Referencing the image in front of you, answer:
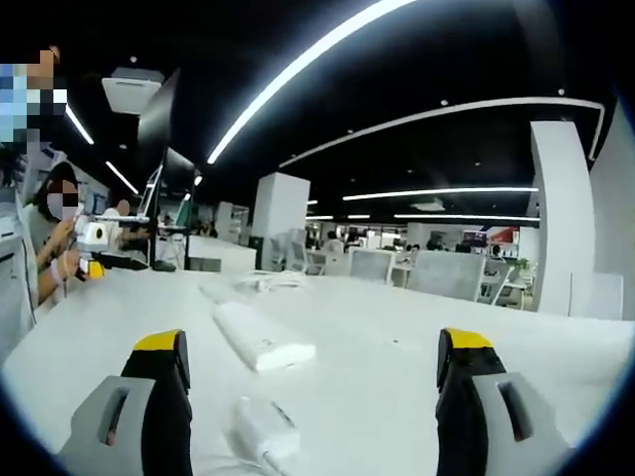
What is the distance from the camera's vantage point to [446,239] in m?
4.110

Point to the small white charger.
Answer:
(264, 431)

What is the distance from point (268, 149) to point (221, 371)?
174.21 inches

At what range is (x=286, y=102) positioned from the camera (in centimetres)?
263.3

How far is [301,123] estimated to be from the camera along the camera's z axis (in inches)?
122.41

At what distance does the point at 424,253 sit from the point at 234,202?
5206 millimetres

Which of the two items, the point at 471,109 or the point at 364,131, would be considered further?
the point at 364,131

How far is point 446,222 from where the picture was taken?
4197 millimetres

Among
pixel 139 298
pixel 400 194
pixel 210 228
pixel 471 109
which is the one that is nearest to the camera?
pixel 139 298

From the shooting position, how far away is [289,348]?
25.2 centimetres

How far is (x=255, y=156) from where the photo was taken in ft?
14.568

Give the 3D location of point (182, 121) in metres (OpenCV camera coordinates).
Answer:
(-2.416, -2.102, 2.946)

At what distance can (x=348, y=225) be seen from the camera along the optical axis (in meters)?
5.199

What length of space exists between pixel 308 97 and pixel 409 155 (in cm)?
200.1

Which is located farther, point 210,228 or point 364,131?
point 210,228

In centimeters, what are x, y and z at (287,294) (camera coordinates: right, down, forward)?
(-9.2, 17.2, 64.1)

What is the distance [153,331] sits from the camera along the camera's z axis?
0.241 meters

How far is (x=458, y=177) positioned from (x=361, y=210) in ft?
8.124
